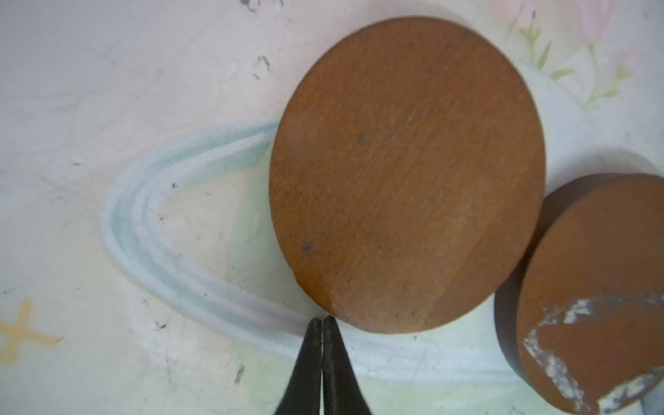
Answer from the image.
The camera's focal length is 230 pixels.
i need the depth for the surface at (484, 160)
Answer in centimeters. It's about 9cm away.
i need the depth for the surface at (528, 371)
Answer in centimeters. It's about 10cm away.
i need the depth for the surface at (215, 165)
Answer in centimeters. It's about 9cm away.
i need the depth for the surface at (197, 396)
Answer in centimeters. It's about 10cm away.
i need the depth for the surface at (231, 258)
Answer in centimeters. It's about 9cm away.
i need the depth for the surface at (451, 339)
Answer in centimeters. It's about 11cm away.
